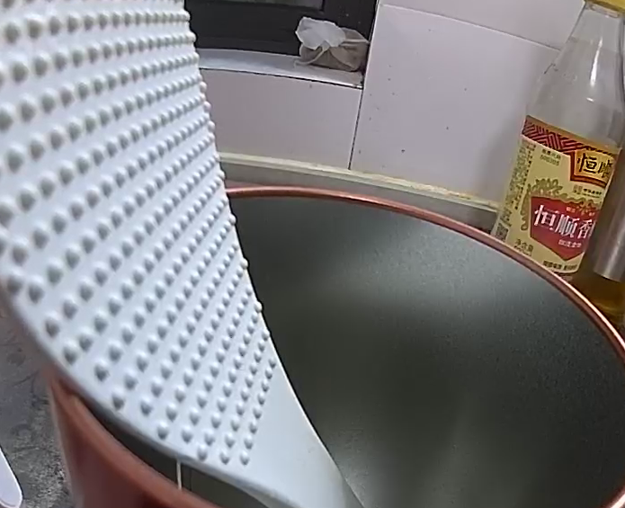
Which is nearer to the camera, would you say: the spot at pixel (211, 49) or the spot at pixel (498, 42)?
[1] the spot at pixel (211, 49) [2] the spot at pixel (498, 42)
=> [2] the spot at pixel (498, 42)
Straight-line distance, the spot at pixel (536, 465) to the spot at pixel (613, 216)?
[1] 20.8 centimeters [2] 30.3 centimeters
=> [2] 30.3 centimeters
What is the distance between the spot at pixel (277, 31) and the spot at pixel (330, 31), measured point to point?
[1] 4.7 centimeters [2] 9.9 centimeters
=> [2] 9.9 centimeters
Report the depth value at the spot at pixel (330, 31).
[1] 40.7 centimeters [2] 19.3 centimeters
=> [1] 40.7 centimeters
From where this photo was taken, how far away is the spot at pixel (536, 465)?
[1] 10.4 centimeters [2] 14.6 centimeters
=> [1] 10.4 centimeters
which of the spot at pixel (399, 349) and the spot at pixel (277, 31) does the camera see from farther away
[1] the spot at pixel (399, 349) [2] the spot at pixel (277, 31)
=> [2] the spot at pixel (277, 31)
